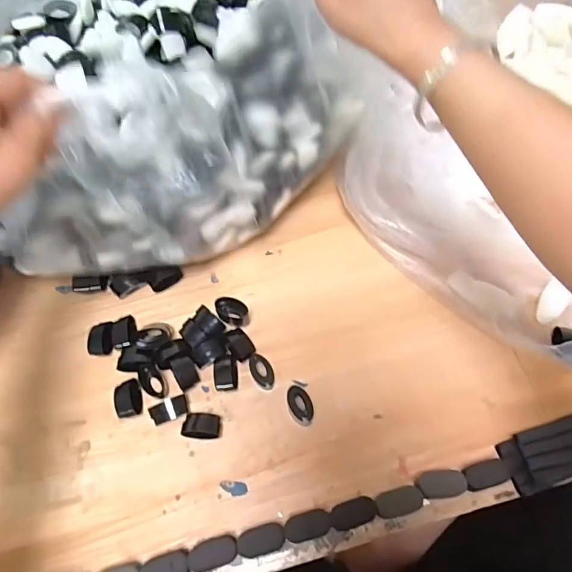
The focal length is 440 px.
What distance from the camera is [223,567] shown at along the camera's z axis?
1.147 ft

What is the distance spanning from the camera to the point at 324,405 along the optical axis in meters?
0.40

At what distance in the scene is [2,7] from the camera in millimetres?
529

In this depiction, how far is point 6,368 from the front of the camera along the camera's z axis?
421 millimetres

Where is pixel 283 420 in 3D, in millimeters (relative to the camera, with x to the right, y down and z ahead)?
(-2, 121, 395)

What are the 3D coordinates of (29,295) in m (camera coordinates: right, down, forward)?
(-0.272, 0.011, 0.466)

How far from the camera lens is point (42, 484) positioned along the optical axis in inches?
14.83

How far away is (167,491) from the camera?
0.37 m

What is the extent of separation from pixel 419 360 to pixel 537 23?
0.43 metres

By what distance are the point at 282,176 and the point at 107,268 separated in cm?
18.9

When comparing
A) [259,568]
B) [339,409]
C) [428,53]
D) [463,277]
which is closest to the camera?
[428,53]

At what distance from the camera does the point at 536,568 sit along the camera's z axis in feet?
1.57

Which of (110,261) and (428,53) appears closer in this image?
(428,53)

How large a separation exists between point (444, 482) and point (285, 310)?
206 millimetres

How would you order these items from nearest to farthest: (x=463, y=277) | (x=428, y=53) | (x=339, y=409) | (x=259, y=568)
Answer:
(x=428, y=53) < (x=259, y=568) < (x=339, y=409) < (x=463, y=277)

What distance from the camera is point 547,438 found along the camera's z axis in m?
0.36

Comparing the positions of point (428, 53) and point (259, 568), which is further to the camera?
point (259, 568)

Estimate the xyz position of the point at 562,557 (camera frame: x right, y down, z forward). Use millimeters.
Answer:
(302, 297, 481)

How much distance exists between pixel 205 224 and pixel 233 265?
2.75 inches

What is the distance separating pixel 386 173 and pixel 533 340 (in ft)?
0.73

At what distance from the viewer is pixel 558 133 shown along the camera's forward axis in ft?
0.76

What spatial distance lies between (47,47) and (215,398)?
415mm

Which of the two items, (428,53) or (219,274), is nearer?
(428,53)
